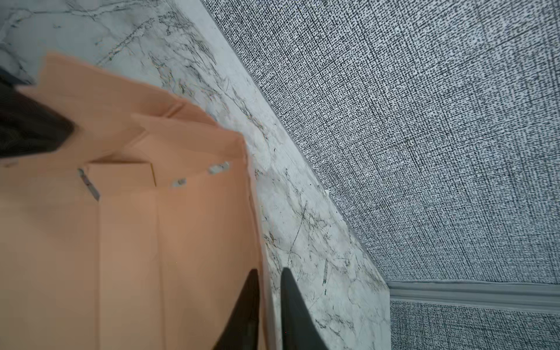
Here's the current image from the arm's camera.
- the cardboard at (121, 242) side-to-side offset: left 12.9 centimeters
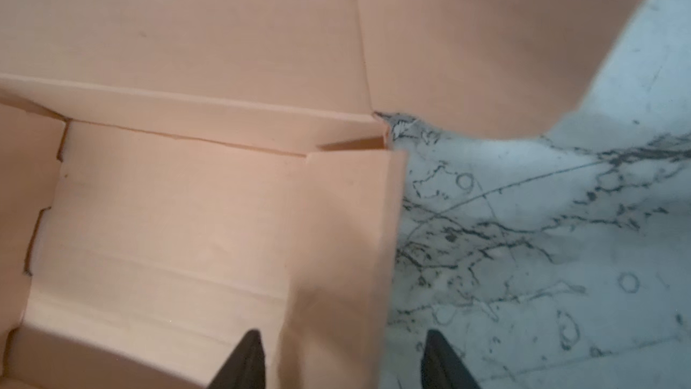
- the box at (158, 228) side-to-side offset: left 7.7 centimeters
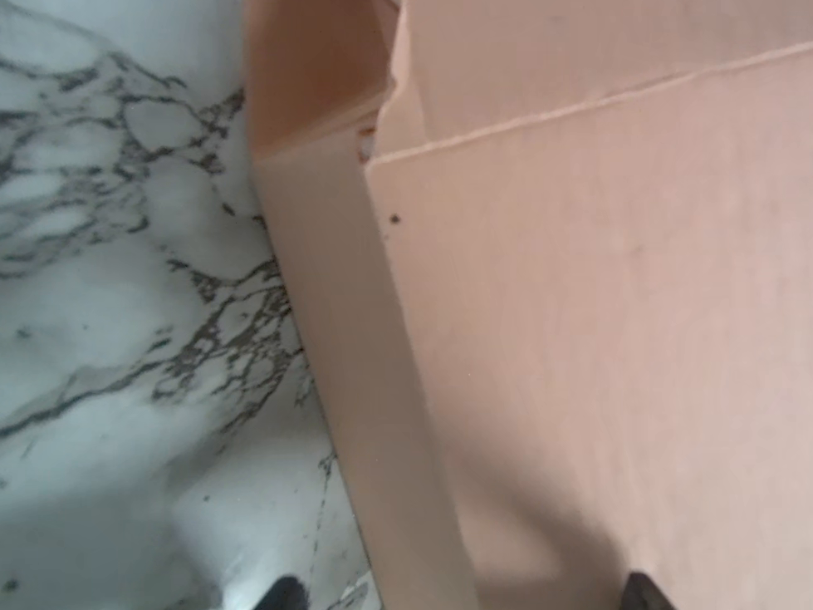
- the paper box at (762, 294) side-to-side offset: right 4.5 centimeters
